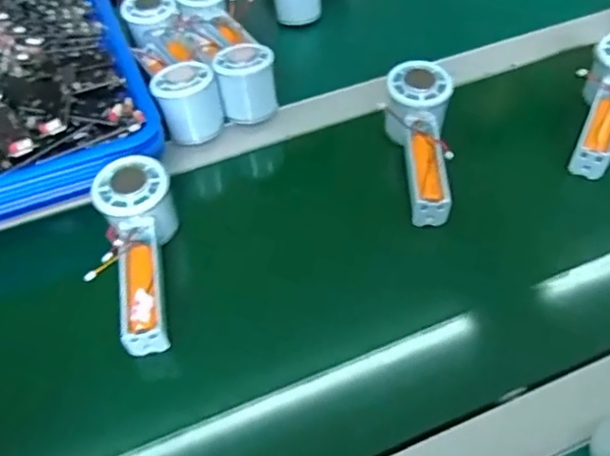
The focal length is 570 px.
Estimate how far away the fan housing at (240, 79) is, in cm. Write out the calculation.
Edges: (244, 43), (244, 124)
Physical span ~ 8.0 cm
Span in the image = 124 - 43 = 81 px
Depth = focal length * physical span / span in the image = 570 * 8.0 / 81 = 56.3 cm
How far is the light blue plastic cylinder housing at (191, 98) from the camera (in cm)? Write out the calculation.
Edges: (173, 64), (207, 141)
Physical span ~ 8.0 cm
Span in the image = sqrt((207 - 173)**2 + (141 - 64)**2) = 84 px
Depth = focal length * physical span / span in the image = 570 * 8.0 / 84 = 54.3 cm
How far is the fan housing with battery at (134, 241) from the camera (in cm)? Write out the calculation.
Edges: (123, 156), (162, 352)
Physical span ~ 15.4 cm
Span in the image = sqrt((162 - 123)**2 + (352 - 156)**2) = 200 px
Depth = focal length * physical span / span in the image = 570 * 15.4 / 200 = 43.9 cm
